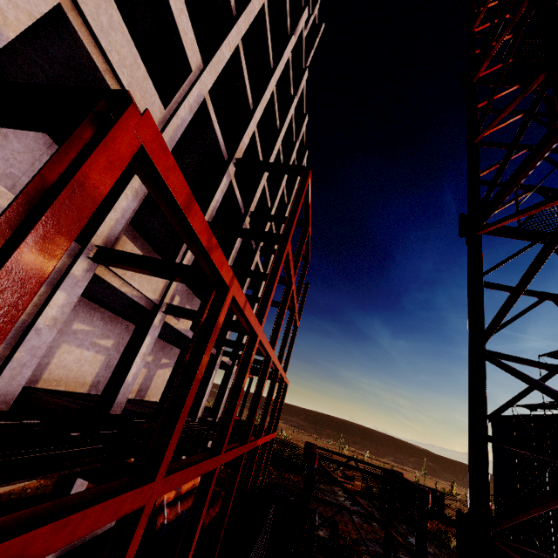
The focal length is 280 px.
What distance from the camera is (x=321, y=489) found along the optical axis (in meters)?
26.9

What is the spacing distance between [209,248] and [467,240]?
4944 mm

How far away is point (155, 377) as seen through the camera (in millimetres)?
18562

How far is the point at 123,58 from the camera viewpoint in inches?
277

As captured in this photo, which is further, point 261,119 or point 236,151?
point 261,119

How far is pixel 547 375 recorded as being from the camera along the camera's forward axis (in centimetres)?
424

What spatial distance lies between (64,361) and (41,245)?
41.0ft

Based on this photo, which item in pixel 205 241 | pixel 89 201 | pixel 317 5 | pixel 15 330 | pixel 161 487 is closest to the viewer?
pixel 89 201

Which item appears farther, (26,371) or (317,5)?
(317,5)

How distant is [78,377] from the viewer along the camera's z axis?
12.6 metres

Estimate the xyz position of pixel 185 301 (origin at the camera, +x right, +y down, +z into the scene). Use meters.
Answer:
(-6.81, 1.61, 20.27)

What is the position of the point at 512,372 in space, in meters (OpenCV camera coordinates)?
(2.94, 1.18, 3.51)

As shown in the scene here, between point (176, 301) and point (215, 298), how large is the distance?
14054mm

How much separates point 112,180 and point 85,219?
1.54 ft

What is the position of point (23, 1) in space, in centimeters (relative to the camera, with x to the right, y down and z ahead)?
(-440, -478, 480)

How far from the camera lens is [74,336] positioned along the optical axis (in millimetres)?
11953

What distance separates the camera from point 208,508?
12938 millimetres

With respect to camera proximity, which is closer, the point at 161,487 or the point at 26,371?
the point at 161,487

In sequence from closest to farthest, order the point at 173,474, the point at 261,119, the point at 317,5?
the point at 173,474 → the point at 261,119 → the point at 317,5

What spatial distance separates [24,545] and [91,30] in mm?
8956

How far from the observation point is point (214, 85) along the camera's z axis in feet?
48.0

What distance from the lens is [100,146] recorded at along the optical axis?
2492mm

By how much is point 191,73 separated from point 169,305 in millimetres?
8307
